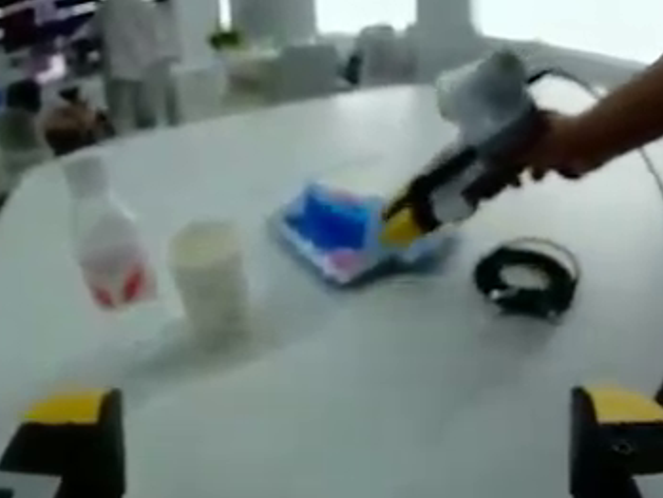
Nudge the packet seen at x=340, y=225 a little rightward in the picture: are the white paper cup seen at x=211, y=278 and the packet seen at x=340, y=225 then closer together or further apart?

Further apart.

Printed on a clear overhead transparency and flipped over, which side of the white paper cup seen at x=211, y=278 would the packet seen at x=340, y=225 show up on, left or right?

Left.

